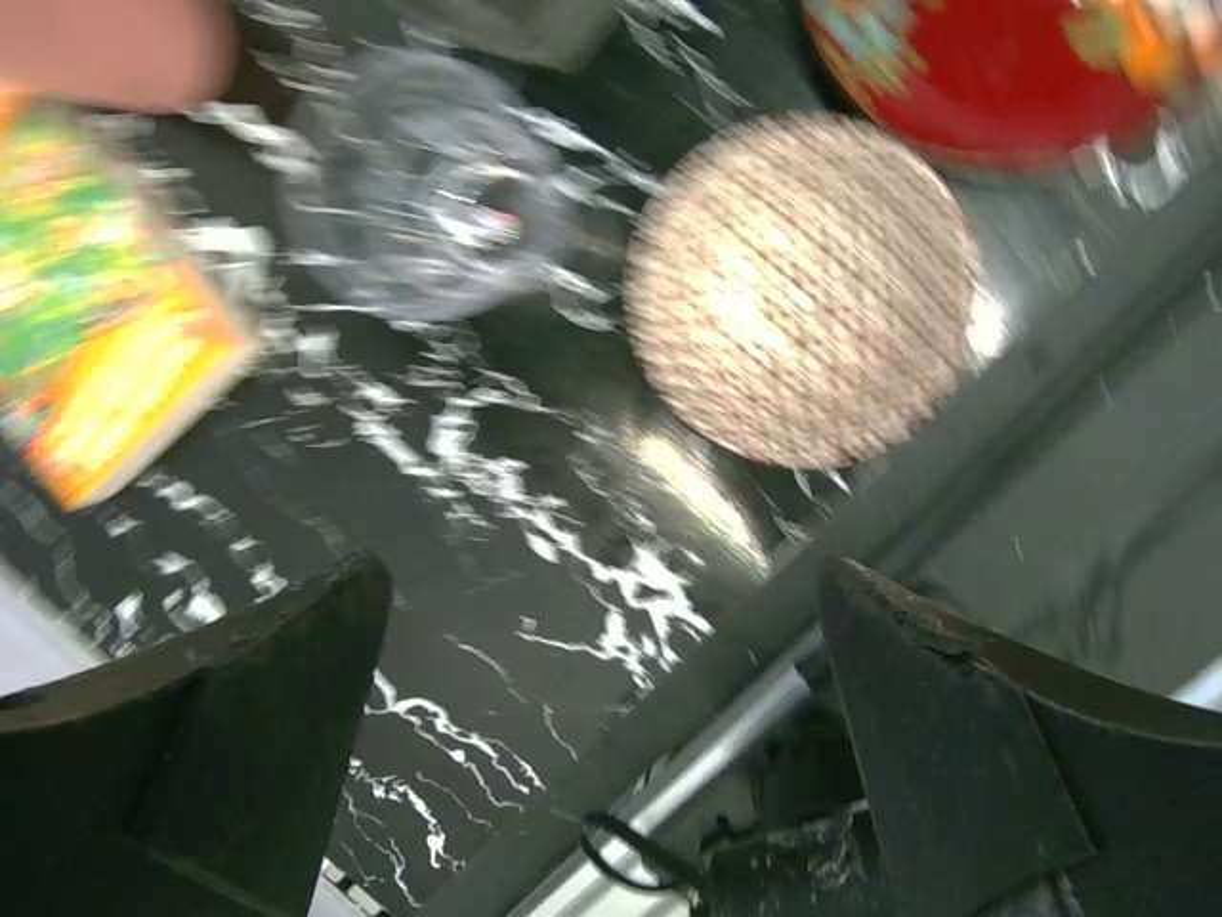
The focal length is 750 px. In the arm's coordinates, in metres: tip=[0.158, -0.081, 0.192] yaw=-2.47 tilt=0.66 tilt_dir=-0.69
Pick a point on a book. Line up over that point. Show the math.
Book: at (121, 339)
Going straight down, the gripper lands at: (678, 419)
Error right in the image: about -0.256 m
Error up in the image: about 0.031 m
Image right, in the arm's axes = (cos(yaw), sin(yaw)) = (cos(-2.47), sin(-2.47)) = (-0.783, -0.622)
Image up, in the arm's axes = (-sin(yaw), cos(yaw)) = (0.622, -0.783)
Move = error right * image right + error up * image up = -0.256 * (-0.783, -0.622) + 0.031 * (0.622, -0.783) = (0.220, 0.135) m
New position = tip + move = (0.158, -0.081) + (0.220, 0.135) = (0.378, 0.054) m
Length of the move = sqrt(0.220^2 + 0.135^2) = 0.258 m
Lined up before the move (within 0.02 m)? 0.258 >= 0.02, so no
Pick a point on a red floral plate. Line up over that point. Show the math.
Red floral plate: at (990, 85)
Going straight down, the gripper lands at: (678, 419)
Error right in the image: about 0.114 m
Error up in the image: about 0.132 m
Image right, in the arm's axes = (cos(yaw), sin(yaw)) = (cos(-2.47), sin(-2.47)) = (-0.783, -0.622)
Image up, in the arm's axes = (-sin(yaw), cos(yaw)) = (0.622, -0.783)
Move = error right * image right + error up * image up = 0.114 * (-0.783, -0.622) + 0.132 * (0.622, -0.783) = (-0.007, -0.174) m
New position = tip + move = (0.158, -0.081) + (-0.007, -0.174) = (0.151, -0.255) m
Length of the move = sqrt((-0.007)^2 + (-0.174)^2) = 0.174 m
Lined up before the move (within 0.02 m)? 0.174 >= 0.02, so no
